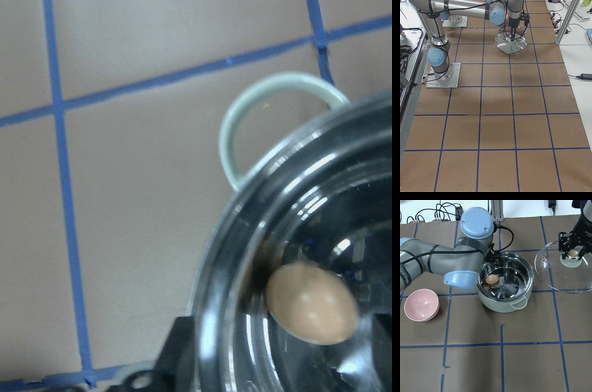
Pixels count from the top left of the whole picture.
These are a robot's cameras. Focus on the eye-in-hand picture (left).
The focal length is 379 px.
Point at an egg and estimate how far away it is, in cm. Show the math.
Position in the image: (310, 302)
Opposite edges: (295, 337), (329, 271)
Span in pixels = √((329 - 295)² + (337 - 271)²) = 74 px
Physical span ≈ 4.4 cm
Distance from the camera = focal length · physical span / span in pixels = 379 · 4.4 / 74 = 22.5 cm
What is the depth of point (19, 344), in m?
0.33
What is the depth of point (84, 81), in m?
0.35
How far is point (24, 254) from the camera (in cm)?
34.3
